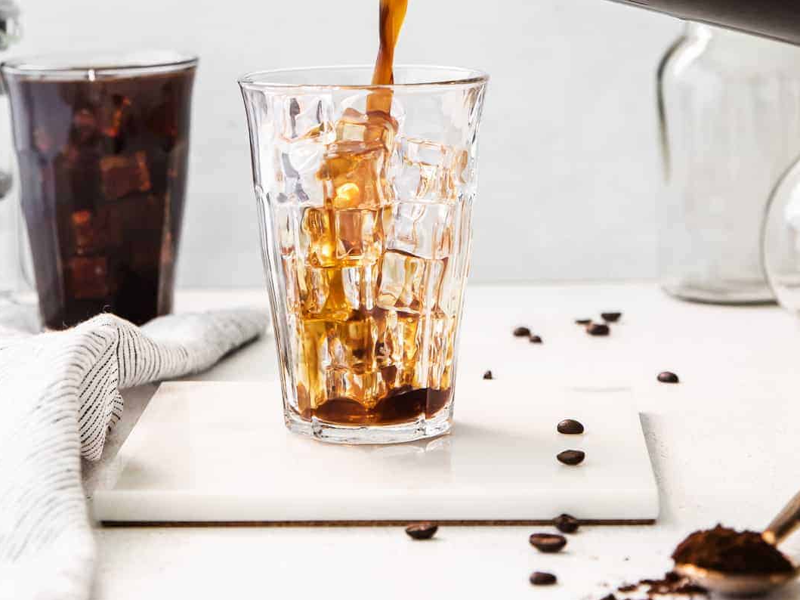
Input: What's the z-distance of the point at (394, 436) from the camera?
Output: 73.1 centimeters
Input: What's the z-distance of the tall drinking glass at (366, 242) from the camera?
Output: 73.8 centimeters
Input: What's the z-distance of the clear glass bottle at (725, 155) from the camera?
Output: 101.9 centimeters
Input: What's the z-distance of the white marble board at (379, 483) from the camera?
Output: 69.6 centimeters
